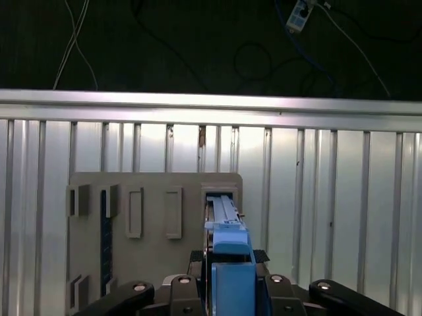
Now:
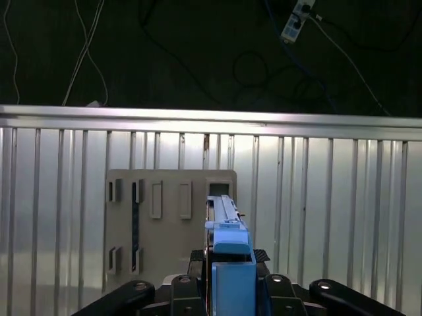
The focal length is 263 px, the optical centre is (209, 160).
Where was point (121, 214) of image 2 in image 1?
[89, 232]
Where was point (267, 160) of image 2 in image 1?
[282, 160]
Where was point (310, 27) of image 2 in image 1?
[318, 15]
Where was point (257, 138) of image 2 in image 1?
[269, 131]
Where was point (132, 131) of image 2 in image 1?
[104, 123]
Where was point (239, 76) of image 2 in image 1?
[240, 68]
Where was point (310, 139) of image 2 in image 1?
[340, 132]
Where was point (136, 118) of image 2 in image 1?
[110, 105]
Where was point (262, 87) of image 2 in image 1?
[266, 81]
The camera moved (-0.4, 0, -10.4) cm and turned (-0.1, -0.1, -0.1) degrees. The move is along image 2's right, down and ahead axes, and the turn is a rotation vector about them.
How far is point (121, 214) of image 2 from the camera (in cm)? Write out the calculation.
Match in image 1: (89, 232)
Lens distortion: small
Without the rotation = (89, 232) rotated by (0.1, 0.1, 0.1) degrees = (89, 231)
Disparity in x = 89 - 121 = -32 px
Pixels from centre = 89 - 209 = -120 px
Depth = (focal length * move right - pixels from centre * move ahead) / disparity = (263 * (-0.4) - (-120) * (-10.4)) / (-32) = (-105.2 - 1248) / (-32) = -1353.2 / (-32) = 42.3 cm
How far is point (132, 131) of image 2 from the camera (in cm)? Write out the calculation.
Match in image 1: (104, 123)
Lens distortion: small
Without the rotation = (104, 123) rotated by (0.1, 0.1, 0.1) degrees = (105, 122)
Disparity in x = 105 - 132 = -27 px
Pixels from centre = 105 - 209 = -104 px
Depth = (focal length * move right - pixels from centre * move ahead) / disparity = (263 * (-0.4) - (-104) * (-10.4)) / (-27) = (-105.2 - 1081.6) / (-27) = -1186.8 / (-27) = 44.0 cm
